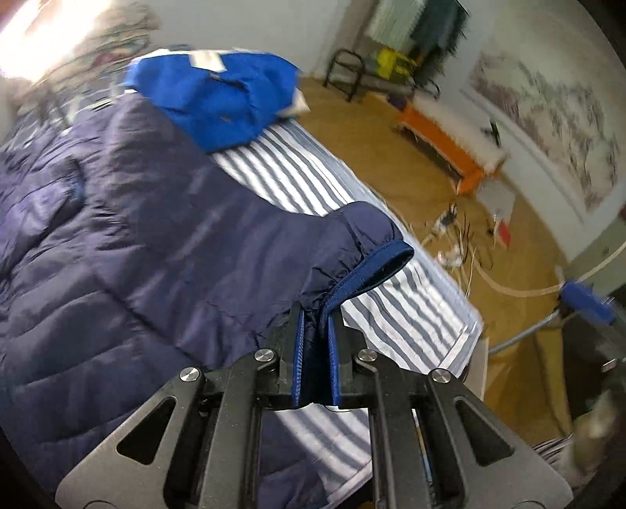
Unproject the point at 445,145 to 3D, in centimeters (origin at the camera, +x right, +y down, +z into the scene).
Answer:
(85.2, -66.3, 127.8)

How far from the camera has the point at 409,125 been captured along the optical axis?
1.396 metres

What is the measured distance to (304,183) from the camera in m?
0.366

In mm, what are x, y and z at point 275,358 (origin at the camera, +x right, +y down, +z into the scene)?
(-12, 36, 73)

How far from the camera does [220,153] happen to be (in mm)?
339

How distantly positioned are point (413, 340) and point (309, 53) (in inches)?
77.98

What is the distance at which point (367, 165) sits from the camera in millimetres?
1071

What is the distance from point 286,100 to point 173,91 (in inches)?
7.88

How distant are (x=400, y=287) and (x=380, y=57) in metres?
2.210

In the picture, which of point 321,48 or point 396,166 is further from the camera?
point 321,48

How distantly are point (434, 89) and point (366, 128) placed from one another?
1.553m

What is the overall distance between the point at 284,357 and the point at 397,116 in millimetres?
1875

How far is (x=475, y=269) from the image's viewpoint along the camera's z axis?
0.909 meters

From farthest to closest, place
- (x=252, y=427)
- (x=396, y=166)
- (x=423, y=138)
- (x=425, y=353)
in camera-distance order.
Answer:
1. (x=423, y=138)
2. (x=396, y=166)
3. (x=425, y=353)
4. (x=252, y=427)

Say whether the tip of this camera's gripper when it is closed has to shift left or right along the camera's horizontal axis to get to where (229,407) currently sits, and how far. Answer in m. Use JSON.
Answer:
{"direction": "left", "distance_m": 0.021}

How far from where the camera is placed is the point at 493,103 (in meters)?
1.640

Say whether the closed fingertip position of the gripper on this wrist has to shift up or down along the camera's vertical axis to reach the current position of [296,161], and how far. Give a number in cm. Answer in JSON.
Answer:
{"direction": "up", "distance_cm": 18.3}

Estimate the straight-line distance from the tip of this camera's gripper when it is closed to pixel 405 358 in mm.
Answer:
193

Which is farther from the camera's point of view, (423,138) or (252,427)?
(423,138)

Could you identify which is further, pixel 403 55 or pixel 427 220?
pixel 403 55

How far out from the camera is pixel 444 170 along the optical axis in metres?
1.363

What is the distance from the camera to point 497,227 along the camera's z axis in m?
1.238

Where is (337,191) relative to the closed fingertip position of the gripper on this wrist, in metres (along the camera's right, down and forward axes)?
(0.039, -0.127, 0.246)

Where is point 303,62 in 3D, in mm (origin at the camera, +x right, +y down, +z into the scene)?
(-68, -1451, 1470)

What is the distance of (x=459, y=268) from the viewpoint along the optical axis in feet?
2.854

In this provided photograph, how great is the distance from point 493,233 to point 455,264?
0.618 metres

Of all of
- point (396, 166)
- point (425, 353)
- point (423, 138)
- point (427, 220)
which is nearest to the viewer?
point (425, 353)
